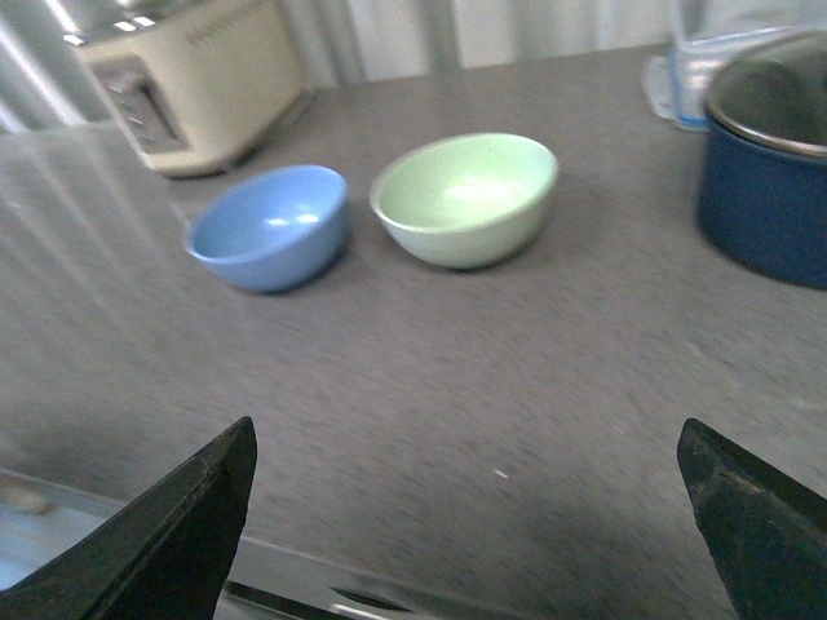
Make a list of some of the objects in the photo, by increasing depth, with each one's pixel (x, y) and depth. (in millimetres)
- dark blue pot: [765, 208], 286 mm
- light green bowl: [469, 200], 434 mm
- blue bowl: [275, 230], 471 mm

